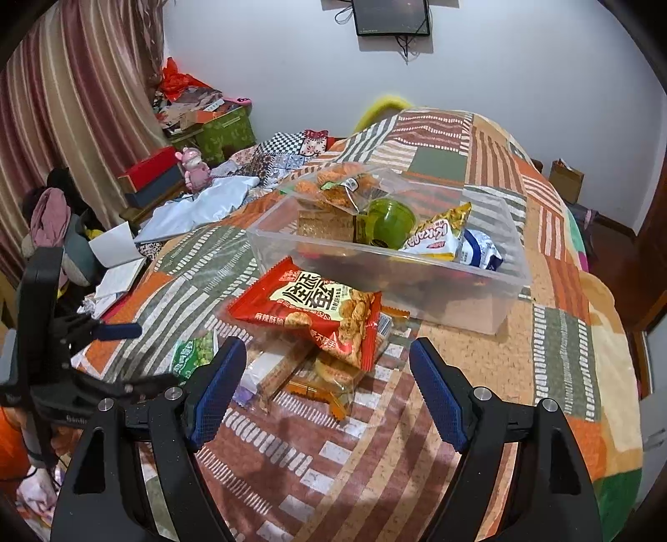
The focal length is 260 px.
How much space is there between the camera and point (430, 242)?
0.21 meters

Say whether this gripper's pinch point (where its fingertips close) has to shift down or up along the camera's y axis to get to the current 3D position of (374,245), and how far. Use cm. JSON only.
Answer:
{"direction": "up", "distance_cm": 6.7}

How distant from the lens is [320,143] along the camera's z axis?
3.160 feet

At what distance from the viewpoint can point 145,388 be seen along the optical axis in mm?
146

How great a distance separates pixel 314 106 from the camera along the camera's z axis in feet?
4.67

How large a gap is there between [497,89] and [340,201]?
1544 millimetres

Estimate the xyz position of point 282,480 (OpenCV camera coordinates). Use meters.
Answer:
(-0.030, 0.138, 0.132)

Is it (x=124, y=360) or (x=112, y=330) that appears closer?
(x=112, y=330)

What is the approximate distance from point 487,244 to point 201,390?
0.28 metres

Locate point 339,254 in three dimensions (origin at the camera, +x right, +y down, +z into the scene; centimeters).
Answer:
(1.1, -1.9, 21.5)

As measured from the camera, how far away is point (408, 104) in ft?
3.99

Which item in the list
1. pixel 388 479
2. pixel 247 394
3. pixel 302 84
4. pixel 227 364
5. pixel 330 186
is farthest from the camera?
pixel 302 84

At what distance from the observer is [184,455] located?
4.6 centimetres

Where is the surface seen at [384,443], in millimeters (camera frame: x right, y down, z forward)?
(41, 116, 150)

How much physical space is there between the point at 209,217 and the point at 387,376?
66.1cm

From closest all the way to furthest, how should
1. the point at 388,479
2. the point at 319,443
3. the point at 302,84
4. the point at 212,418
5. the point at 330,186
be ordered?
1. the point at 212,418
2. the point at 388,479
3. the point at 319,443
4. the point at 330,186
5. the point at 302,84

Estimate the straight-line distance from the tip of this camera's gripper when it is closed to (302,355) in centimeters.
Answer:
8.0

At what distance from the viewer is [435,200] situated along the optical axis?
30.4cm

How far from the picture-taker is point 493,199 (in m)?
0.26

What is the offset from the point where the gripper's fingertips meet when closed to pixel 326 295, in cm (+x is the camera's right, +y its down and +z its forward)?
(-0.1, -2.2, 6.4)

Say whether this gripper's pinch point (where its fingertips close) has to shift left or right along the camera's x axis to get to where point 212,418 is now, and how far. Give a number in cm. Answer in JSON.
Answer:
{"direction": "left", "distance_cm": 3.8}

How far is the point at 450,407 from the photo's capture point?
0.07m

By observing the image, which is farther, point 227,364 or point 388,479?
point 388,479

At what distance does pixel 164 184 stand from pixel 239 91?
1.05 m

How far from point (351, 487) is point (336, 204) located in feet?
0.67

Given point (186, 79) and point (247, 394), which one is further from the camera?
point (186, 79)

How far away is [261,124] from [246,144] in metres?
0.20
